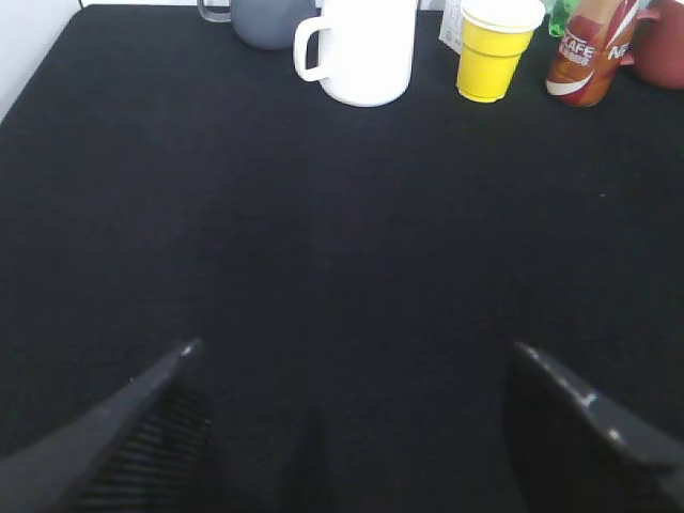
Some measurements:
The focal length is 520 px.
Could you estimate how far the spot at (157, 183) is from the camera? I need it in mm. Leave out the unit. 401
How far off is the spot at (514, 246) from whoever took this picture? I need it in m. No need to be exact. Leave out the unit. 0.37
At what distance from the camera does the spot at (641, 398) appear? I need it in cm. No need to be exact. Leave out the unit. 30
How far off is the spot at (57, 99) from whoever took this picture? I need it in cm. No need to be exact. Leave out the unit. 47
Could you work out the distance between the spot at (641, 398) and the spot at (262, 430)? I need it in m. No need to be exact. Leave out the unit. 0.21
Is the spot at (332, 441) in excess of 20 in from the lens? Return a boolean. false
